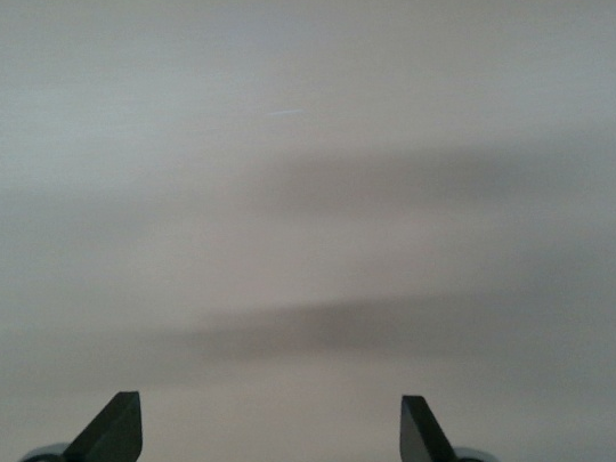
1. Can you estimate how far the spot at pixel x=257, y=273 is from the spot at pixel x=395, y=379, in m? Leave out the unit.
0.101
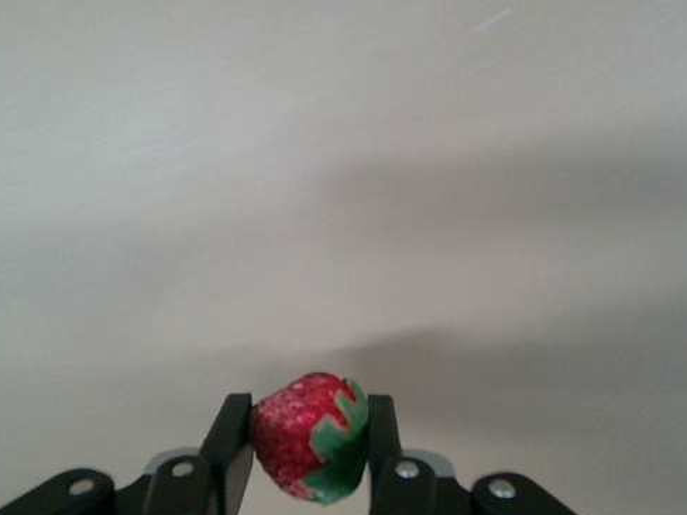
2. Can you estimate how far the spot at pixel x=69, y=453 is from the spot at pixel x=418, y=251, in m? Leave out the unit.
0.168
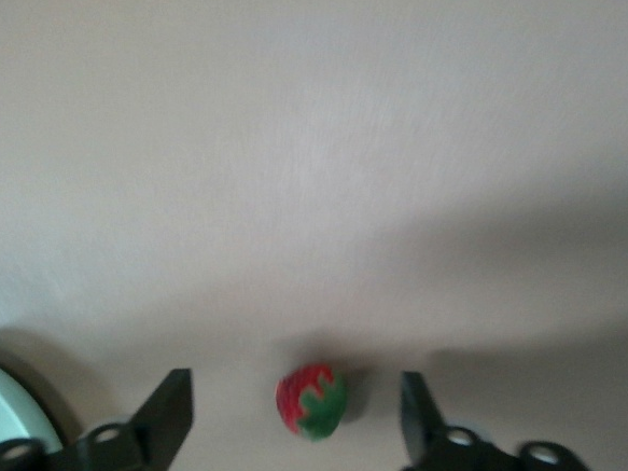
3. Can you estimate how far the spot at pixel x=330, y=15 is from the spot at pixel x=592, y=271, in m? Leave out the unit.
0.150
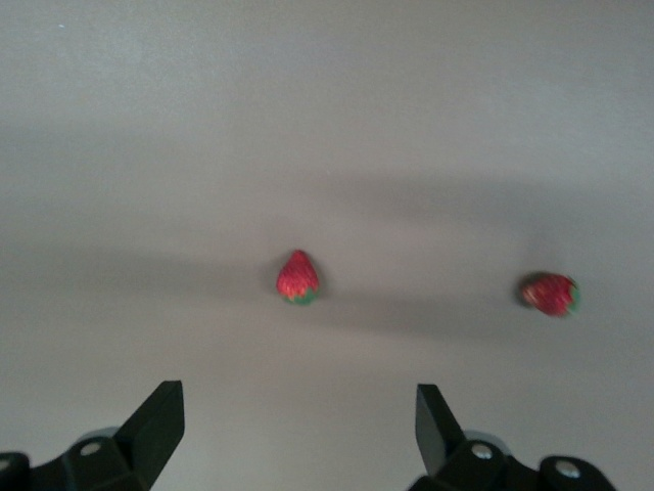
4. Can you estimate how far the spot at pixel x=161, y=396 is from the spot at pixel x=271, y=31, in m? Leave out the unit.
0.223
